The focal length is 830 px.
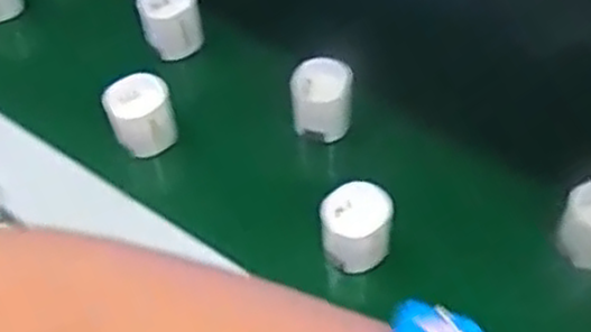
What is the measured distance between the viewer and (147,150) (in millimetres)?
452

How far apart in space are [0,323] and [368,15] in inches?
29.84

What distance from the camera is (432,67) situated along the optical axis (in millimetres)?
1000

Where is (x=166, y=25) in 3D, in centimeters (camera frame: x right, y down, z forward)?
(-7.4, -8.1, 47.8)

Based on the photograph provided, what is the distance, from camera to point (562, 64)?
0.960 metres

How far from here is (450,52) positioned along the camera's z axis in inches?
38.66

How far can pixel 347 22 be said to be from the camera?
96.6 cm

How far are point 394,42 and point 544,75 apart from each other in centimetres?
18.2

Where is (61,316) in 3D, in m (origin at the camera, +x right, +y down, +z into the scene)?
(-0.069, 0.044, 0.248)

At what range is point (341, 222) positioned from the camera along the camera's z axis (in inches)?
15.94

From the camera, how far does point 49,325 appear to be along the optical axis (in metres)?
0.248

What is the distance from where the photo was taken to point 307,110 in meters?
0.441

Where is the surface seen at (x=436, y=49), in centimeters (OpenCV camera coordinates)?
(16.8, -13.8, 98.2)

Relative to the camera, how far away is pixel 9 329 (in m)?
0.244
